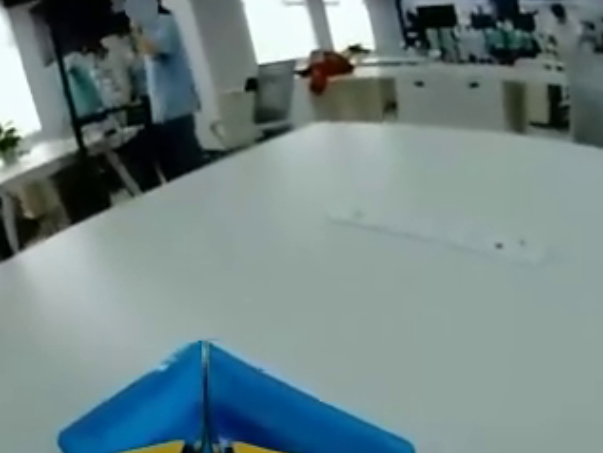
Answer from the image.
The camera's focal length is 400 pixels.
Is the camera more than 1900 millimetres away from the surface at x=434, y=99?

Yes

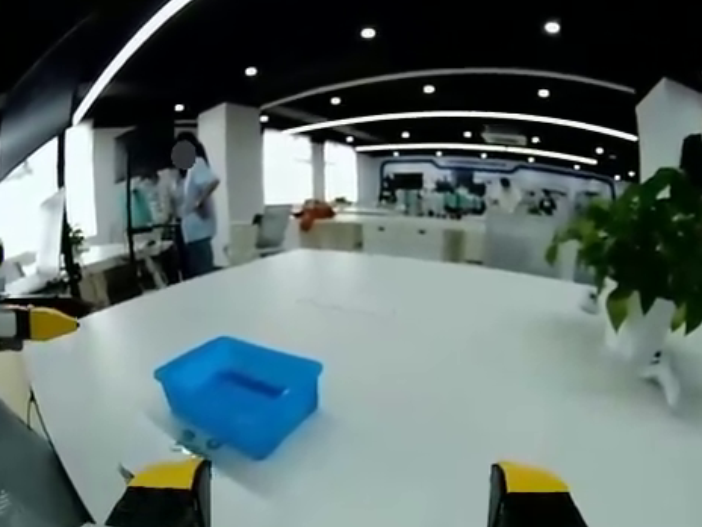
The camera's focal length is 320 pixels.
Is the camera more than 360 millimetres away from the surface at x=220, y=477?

No

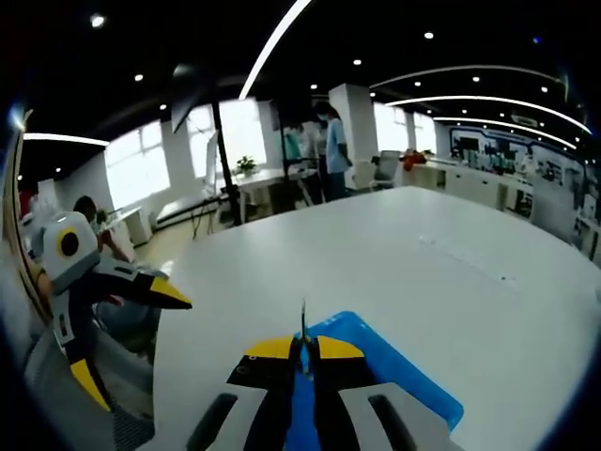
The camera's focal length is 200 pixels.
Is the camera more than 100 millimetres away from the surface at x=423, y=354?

Yes

